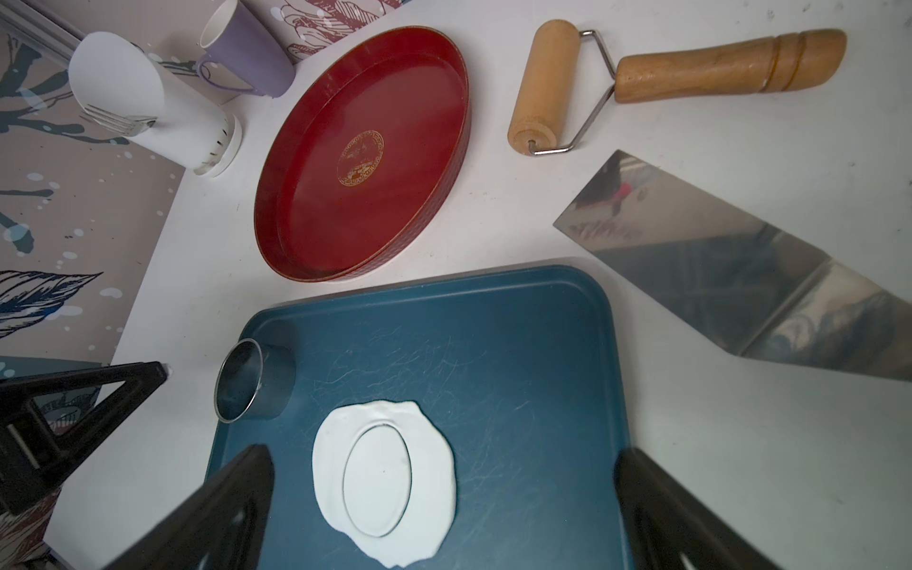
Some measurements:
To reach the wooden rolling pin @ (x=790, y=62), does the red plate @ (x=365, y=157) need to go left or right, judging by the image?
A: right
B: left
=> A
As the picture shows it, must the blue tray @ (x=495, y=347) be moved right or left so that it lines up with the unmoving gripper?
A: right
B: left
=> B
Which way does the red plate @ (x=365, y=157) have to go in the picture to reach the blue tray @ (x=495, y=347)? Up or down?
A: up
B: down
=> B
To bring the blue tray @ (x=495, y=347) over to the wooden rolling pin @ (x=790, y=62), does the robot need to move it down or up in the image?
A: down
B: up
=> B
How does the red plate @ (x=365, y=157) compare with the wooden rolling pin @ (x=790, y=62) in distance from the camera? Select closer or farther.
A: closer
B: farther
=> B
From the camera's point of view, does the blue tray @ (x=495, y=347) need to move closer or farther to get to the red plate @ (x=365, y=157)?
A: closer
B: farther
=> B
